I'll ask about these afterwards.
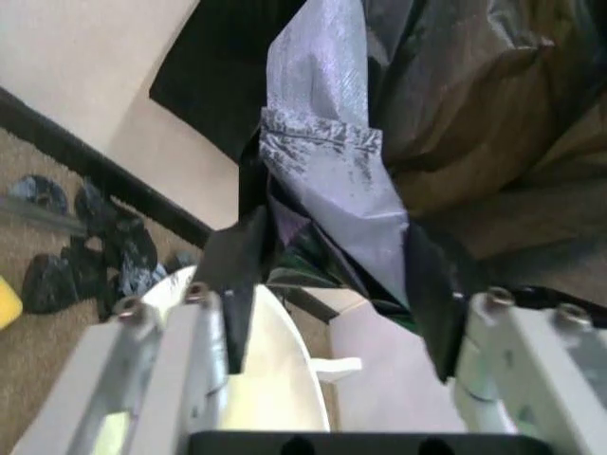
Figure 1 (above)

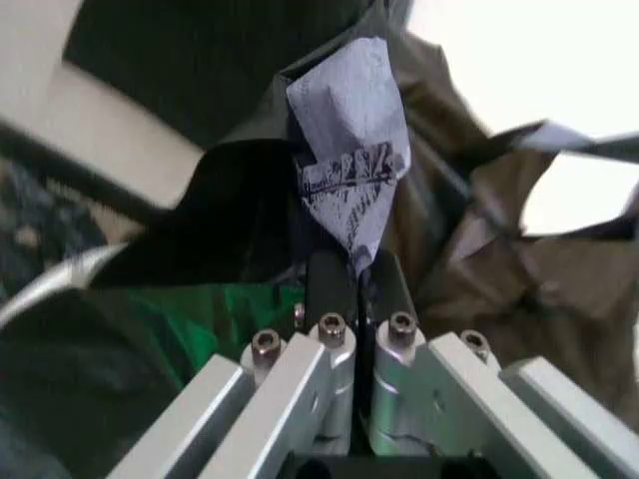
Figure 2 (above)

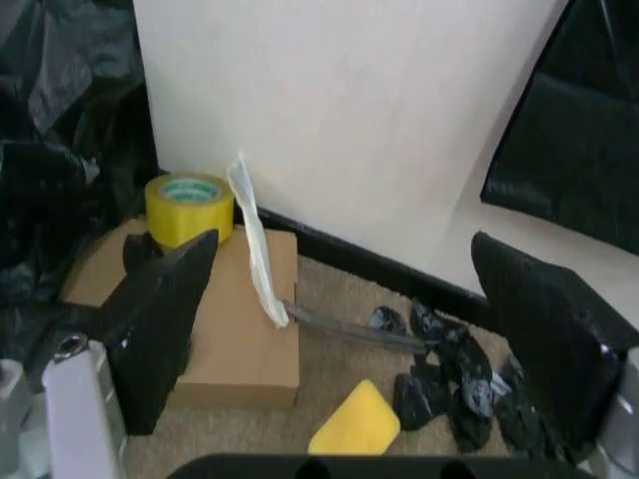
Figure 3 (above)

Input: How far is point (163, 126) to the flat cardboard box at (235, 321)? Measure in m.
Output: 0.236 m
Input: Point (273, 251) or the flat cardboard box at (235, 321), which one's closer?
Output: the flat cardboard box at (235, 321)
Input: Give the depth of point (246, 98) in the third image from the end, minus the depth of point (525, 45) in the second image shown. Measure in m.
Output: -0.092 m
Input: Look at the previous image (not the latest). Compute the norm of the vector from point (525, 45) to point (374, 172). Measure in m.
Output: 0.501 m
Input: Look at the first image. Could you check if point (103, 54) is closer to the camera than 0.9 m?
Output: yes
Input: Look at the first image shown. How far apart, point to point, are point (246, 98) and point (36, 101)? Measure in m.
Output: 0.267 m
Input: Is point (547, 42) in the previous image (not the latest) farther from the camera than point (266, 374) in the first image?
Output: yes
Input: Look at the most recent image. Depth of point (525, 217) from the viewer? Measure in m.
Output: 0.428 m
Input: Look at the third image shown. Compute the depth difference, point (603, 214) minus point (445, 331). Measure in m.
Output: -0.171 m
